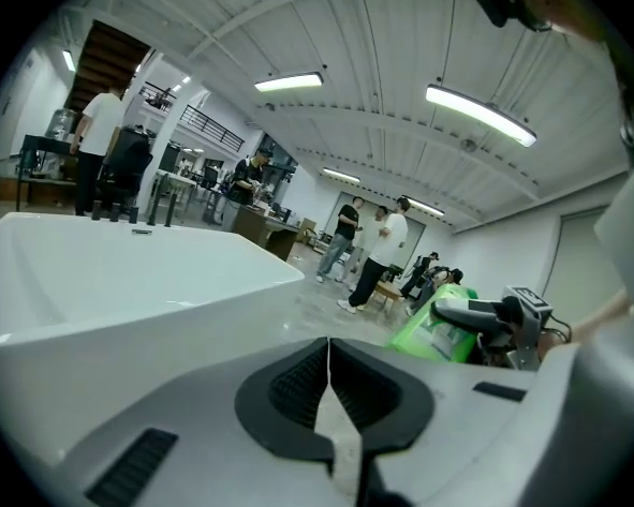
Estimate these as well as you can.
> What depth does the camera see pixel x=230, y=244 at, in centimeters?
approx. 99.4 cm
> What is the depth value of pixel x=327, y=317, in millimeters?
approx. 1792 mm
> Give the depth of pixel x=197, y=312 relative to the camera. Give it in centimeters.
approx. 39.6 cm
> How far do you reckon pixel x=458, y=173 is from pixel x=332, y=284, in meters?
approx. 3.254 m
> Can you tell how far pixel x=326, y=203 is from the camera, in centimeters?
approx. 510.9 cm
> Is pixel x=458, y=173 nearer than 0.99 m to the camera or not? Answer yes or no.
no
